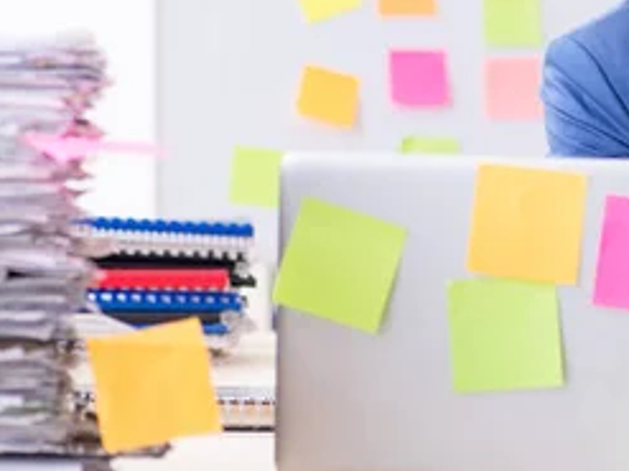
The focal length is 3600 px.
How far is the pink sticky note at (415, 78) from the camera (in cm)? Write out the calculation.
Edge pixels: (388, 78), (449, 78)
True size ~ 10.0 cm
Apparent size = 449 - 388 = 61 px
Depth = focal length * true size / apparent size = 3600 * 10.0 / 61 = 590.2 cm
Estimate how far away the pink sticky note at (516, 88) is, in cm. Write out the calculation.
Edge pixels: (513, 56), (513, 120)
True size ~ 10.6 cm
Apparent size = 120 - 56 = 64 px
Depth = focal length * true size / apparent size = 3600 * 10.6 / 64 = 596.2 cm
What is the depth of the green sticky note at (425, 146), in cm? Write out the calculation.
Edge pixels: (399, 144), (460, 146)
True size ~ 10.2 cm
Apparent size = sqrt((460 - 399)**2 + (146 - 144)**2) = 61 px
Depth = focal length * true size / apparent size = 3600 * 10.2 / 61 = 602.0 cm
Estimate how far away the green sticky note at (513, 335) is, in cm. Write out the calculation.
Edge pixels: (448, 336), (562, 336)
True size ~ 7.5 cm
Apparent size = 562 - 448 = 114 px
Depth = focal length * true size / apparent size = 3600 * 7.5 / 114 = 236.8 cm
